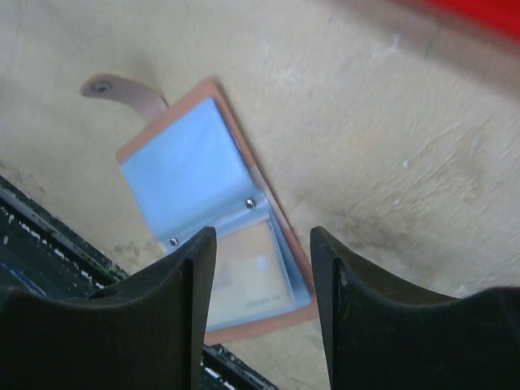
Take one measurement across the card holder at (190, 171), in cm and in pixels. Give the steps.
Actual size ≈ 16.8 cm
Edge pixels: (159, 107), (271, 330)
Apparent size = √((271 − 159)² + (330 − 107)²) = 250 px
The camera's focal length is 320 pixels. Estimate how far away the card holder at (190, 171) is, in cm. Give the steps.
Distance = focal length × actual size / apparent size = 320 × 16.8 / 250 = 21.5 cm
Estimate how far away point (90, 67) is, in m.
0.232
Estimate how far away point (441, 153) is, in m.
0.149
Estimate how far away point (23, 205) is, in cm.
31.2
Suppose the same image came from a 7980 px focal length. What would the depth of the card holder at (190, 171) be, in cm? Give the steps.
Distance = focal length × actual size / apparent size = 7980 × 16.8 / 250 = 536.3 cm
